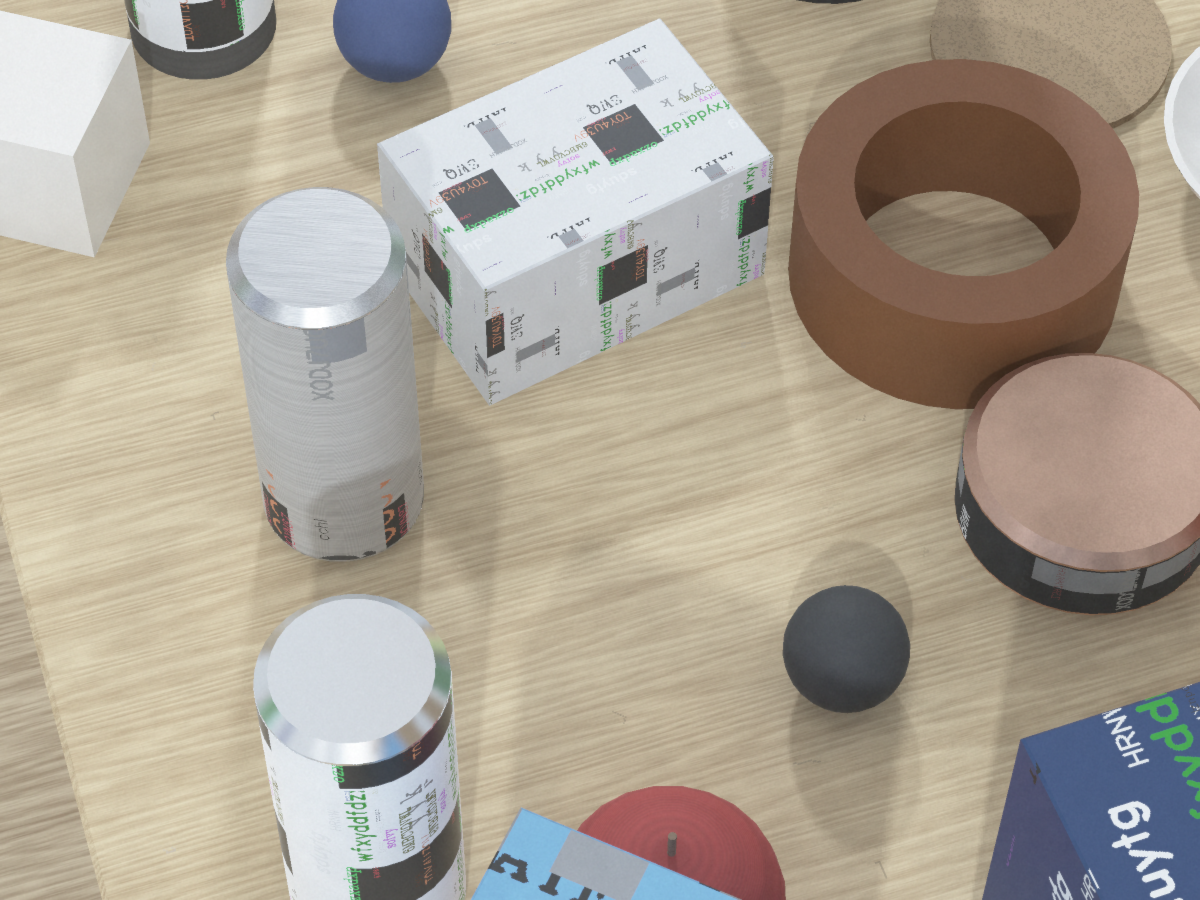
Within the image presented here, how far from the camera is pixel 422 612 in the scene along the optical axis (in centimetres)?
97.8

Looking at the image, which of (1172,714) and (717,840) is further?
(717,840)

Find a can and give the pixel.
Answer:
[1083,483]

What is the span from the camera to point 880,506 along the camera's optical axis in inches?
39.46

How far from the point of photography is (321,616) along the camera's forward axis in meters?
0.820

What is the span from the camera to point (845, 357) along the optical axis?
102.8cm

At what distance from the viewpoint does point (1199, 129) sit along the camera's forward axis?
108.2 cm

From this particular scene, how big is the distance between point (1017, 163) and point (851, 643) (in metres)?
0.215

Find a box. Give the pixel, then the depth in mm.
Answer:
(577,208), 991 mm

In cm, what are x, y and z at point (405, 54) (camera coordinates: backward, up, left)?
(-108.0, 14.1, 6.9)

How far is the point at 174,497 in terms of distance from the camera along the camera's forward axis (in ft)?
3.291

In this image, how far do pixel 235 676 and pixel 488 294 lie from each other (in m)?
0.146

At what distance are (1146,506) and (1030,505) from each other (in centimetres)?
3.7

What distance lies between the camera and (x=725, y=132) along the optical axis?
1009mm

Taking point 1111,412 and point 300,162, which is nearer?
point 1111,412

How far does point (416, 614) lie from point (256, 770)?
0.474ft

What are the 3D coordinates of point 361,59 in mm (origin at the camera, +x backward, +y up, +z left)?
(-1083, 140, 85)

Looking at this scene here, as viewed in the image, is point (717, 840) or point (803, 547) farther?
point (803, 547)

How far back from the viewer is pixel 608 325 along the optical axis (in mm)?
1027
